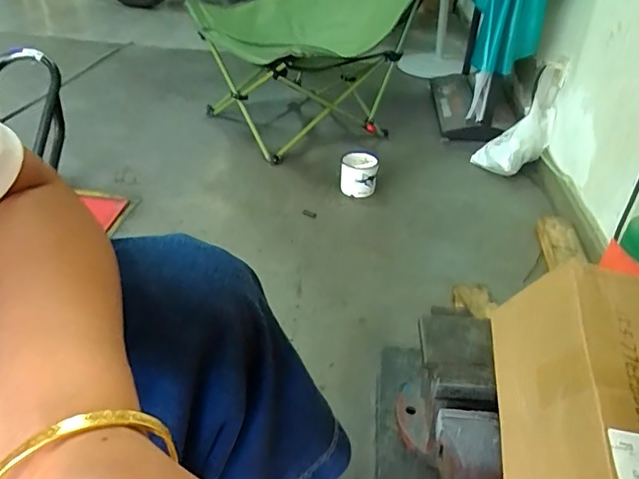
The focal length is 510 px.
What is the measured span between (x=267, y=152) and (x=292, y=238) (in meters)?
0.377

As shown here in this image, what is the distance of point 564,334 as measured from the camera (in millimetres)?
562

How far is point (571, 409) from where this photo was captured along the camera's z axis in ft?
1.697

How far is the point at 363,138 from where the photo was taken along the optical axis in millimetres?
1864

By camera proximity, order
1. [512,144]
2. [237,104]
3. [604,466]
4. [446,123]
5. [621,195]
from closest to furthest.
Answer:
[604,466] → [621,195] → [512,144] → [237,104] → [446,123]

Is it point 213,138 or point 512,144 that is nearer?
point 512,144

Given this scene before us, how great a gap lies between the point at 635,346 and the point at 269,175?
1218mm

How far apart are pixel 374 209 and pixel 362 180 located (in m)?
0.090

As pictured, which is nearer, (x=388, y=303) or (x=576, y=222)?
(x=388, y=303)

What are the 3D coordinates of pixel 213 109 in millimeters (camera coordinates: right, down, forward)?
(-379, -467, 1863)

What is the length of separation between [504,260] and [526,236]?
0.334 ft

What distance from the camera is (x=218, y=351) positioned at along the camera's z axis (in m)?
0.331

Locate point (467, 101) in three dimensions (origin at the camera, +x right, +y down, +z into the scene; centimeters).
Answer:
(70.6, -65.9, 242.5)

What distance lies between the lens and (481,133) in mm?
1775

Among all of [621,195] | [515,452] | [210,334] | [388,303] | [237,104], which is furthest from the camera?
[237,104]

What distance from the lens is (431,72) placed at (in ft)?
8.507

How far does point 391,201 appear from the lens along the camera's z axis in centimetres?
152.1

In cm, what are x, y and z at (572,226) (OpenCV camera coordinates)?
(66.7, -3.3, 133.2)

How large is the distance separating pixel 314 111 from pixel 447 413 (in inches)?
58.80

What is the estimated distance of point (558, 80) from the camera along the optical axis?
172.3 centimetres

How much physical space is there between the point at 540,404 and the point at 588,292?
0.451ft

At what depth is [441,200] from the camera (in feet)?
5.051
